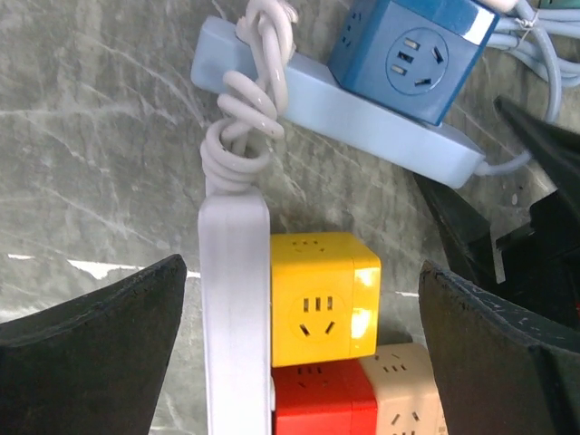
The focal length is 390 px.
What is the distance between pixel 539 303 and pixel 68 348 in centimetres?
22.3

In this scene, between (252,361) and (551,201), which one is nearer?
(252,361)

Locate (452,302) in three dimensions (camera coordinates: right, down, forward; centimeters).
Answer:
(4.6, 2.4, 10.8)

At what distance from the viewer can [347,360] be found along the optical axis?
258mm

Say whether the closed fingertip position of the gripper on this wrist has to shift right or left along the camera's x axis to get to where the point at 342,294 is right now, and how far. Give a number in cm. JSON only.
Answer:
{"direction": "right", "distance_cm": 2.3}

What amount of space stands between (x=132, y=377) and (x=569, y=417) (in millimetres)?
101

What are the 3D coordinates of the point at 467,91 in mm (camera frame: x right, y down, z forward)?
(124, -88, 265)

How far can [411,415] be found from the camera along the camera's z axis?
0.24 meters

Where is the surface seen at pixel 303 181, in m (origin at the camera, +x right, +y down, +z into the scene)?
(0.009, -0.023, 0.252)

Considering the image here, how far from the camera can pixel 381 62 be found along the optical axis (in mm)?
184

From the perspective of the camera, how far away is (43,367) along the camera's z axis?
7.4cm

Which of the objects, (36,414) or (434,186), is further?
(434,186)

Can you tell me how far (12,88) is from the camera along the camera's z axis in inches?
8.24

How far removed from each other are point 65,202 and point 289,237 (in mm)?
127

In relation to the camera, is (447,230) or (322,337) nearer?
(322,337)

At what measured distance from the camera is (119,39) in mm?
215

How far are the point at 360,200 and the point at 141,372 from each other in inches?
7.22

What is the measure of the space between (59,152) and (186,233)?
3.14 inches

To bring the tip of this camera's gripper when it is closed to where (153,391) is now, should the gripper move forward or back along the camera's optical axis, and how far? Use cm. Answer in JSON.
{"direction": "back", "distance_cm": 2.7}

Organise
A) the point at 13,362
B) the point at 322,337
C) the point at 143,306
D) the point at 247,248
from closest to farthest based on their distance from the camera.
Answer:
1. the point at 13,362
2. the point at 143,306
3. the point at 247,248
4. the point at 322,337

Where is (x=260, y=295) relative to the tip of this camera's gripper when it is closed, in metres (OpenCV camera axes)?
(-0.018, 0.016, 0.025)

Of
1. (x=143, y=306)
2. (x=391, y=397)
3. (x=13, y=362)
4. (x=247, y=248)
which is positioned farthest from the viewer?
(x=391, y=397)

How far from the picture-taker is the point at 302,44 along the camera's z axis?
0.23 m

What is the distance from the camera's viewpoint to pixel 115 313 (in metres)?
0.10

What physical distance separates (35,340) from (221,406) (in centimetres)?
12.7

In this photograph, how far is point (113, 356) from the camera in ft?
0.32

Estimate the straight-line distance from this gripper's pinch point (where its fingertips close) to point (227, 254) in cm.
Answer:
3.7
